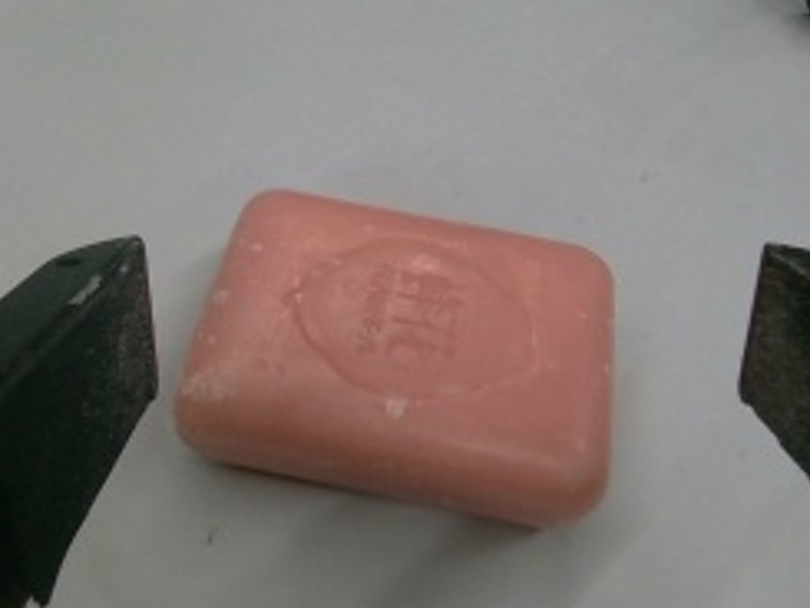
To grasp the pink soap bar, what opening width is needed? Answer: Width-wise, the pink soap bar comes in at 52 mm.
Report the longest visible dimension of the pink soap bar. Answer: Measured end to end, the pink soap bar is approximately 74 mm.
